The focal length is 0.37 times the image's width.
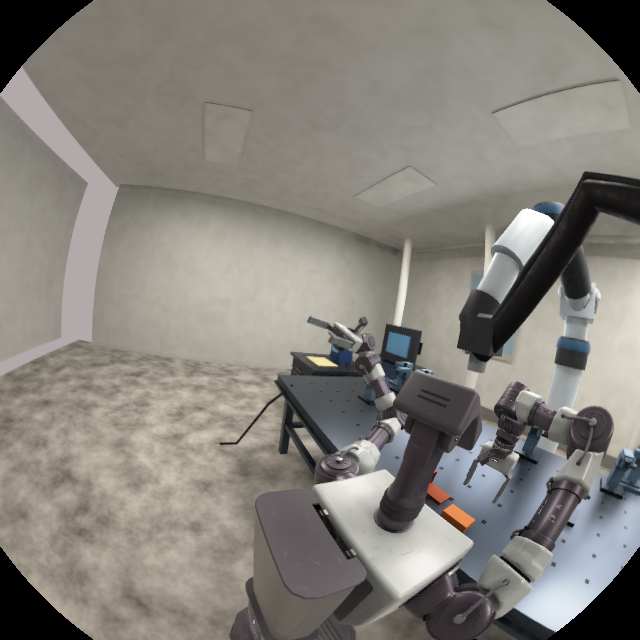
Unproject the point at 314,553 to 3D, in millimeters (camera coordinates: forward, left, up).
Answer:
(174, 6, -265)

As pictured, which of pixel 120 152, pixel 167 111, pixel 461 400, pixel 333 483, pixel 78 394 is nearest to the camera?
pixel 461 400

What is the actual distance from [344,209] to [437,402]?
188.94 inches

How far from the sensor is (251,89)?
146.4 centimetres

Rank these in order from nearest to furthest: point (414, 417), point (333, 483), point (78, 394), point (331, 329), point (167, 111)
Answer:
point (414, 417) < point (333, 483) < point (331, 329) < point (167, 111) < point (78, 394)

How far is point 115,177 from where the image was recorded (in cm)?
293.7

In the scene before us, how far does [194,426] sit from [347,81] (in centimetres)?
383.2

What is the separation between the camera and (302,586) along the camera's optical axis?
12.5cm

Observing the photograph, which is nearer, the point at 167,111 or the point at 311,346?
the point at 167,111

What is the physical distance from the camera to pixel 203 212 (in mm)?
4232

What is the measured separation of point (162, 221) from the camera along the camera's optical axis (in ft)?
12.754

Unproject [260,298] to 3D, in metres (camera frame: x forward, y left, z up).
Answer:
(4.998, 1.290, 0.466)

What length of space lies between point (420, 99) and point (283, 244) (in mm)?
4112

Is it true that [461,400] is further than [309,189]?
No

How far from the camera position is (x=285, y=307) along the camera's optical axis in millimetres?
5254

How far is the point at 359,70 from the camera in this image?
3.798ft

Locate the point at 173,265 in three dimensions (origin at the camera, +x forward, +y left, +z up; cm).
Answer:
(413.7, 302.0, 112.3)

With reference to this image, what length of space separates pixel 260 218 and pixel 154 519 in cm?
526.7

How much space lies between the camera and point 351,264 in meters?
5.808

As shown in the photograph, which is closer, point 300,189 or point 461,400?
point 461,400

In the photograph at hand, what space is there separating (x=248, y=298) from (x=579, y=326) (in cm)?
533.1

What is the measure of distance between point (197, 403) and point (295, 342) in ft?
9.661

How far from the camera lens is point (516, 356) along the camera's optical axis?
10.809 feet
